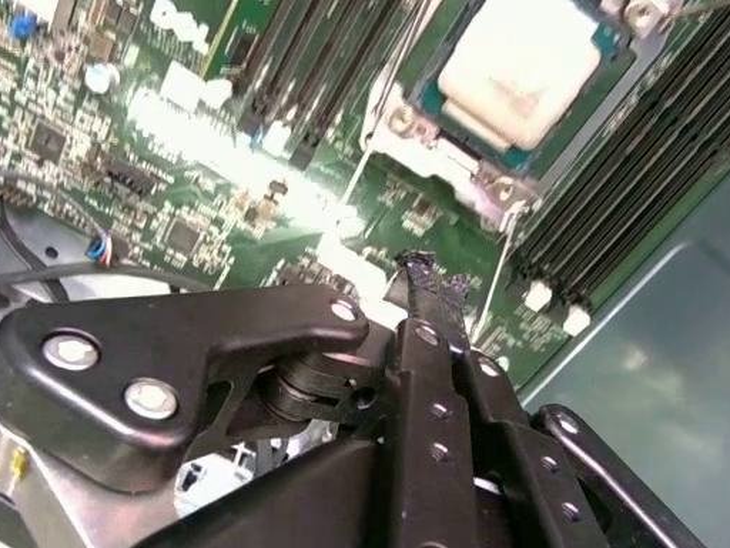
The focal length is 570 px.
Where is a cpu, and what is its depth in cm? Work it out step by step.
Position in the image: (529, 64)
Edges: (467, 28), (573, 102)
Apparent size = sqrt((573 - 467)^2 + (102 - 28)^2) = 129 px
Real size ≈ 4.4 cm
Depth = focal length * real size / apparent size = 570 * 4.4 / 129 = 19.4 cm
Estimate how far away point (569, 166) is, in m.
0.210
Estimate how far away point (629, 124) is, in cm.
20.1
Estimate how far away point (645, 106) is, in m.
0.198
